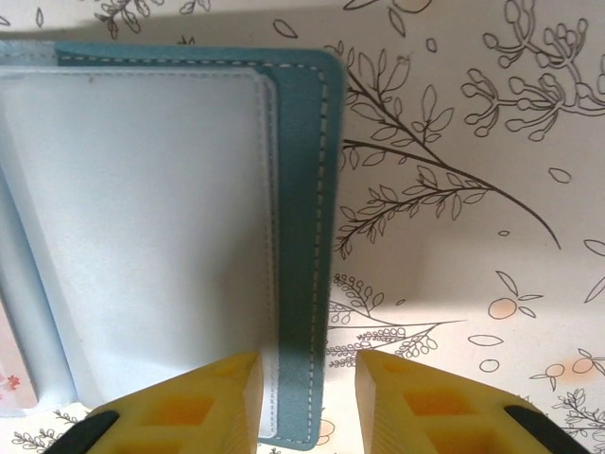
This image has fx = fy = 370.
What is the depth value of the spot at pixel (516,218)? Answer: 98 mm
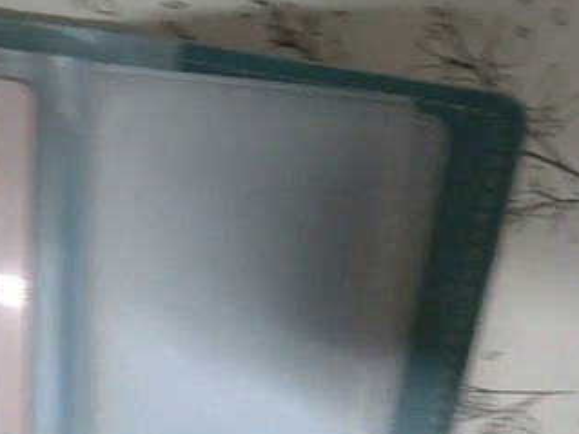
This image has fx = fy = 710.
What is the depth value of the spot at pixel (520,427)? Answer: 155 mm
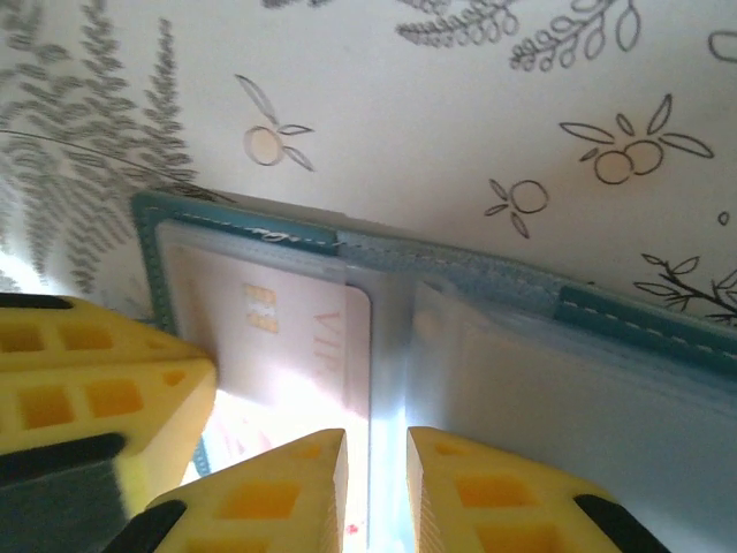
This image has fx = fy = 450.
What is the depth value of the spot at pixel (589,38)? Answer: 61 mm
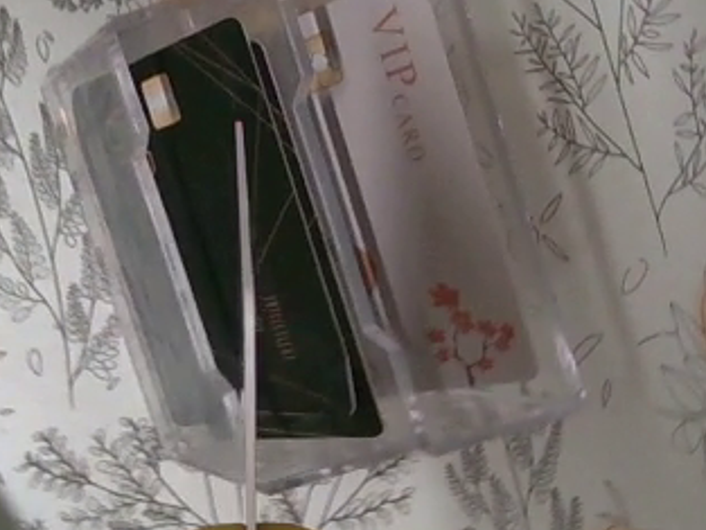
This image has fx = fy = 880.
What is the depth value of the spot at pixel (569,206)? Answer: 246 mm
